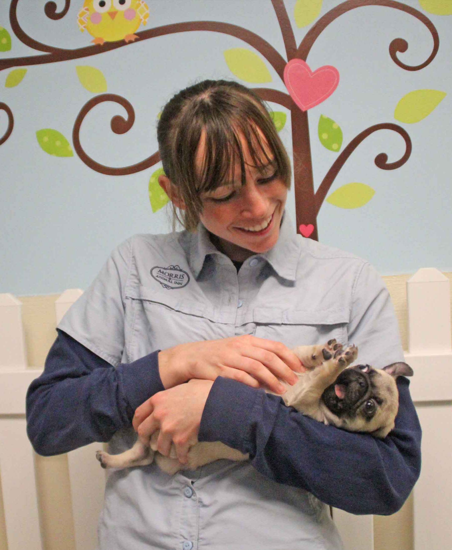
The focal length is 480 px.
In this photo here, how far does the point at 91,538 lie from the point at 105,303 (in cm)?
82

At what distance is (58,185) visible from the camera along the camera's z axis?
60.4 inches

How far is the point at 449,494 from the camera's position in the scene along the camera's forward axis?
1319 millimetres

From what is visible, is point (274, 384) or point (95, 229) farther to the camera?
point (95, 229)

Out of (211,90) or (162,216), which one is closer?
(211,90)

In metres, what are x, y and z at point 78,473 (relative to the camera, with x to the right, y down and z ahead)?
(-0.44, 0.59, 1.41)

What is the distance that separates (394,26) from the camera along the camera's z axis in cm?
137

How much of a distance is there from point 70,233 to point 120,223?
168 mm

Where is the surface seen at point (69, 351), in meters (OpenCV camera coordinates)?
(-0.33, 0.16, 1.00)

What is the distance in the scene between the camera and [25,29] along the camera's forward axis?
1.51 metres

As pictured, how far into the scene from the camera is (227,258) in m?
1.05

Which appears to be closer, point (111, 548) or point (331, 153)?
point (111, 548)

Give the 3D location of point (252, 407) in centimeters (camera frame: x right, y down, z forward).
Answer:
(5, 23, 82)

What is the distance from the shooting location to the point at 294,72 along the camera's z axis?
141 cm

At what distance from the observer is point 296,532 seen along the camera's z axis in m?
0.88

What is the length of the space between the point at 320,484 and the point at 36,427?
0.55 metres

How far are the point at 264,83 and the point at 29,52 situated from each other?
761mm

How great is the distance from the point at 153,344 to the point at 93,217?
0.66 m

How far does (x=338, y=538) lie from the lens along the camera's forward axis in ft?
3.22

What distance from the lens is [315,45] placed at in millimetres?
1398

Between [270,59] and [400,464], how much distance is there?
1.14 m
